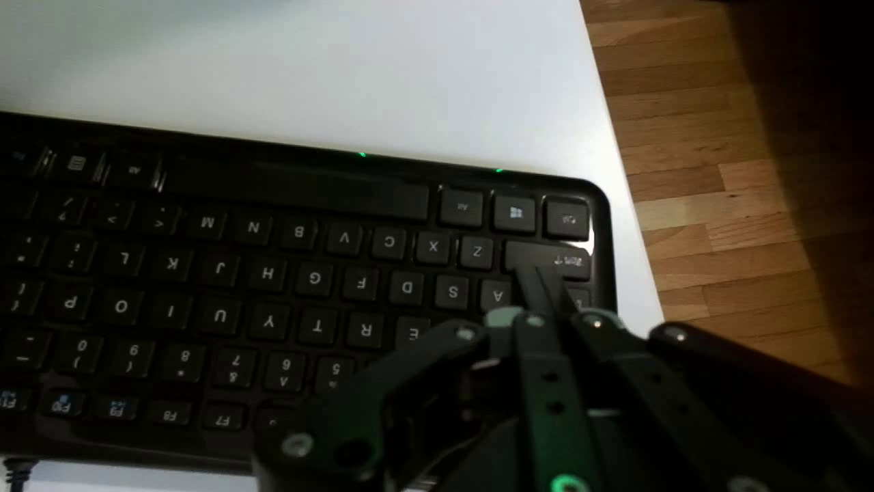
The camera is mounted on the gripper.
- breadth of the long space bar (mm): 18
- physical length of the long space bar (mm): 113
